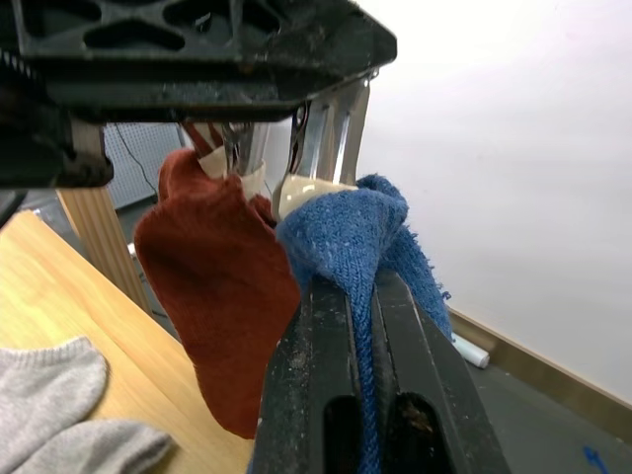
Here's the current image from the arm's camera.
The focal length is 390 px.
The spot at pixel (343, 125) or the spot at pixel (386, 365): which one is farther away from the camera?

spot at pixel (343, 125)

What is the true 3D distance from the spot at pixel (370, 450) to the blue sock at pixel (360, 232) (centimeters)? Digits only.

4.1

Between the spot at pixel (322, 155) and the spot at pixel (489, 342), what's closest to the camera?

spot at pixel (322, 155)

Can you tell me whether the spot at pixel (370, 450) or the blue sock at pixel (360, 232) is closer to the camera?

spot at pixel (370, 450)

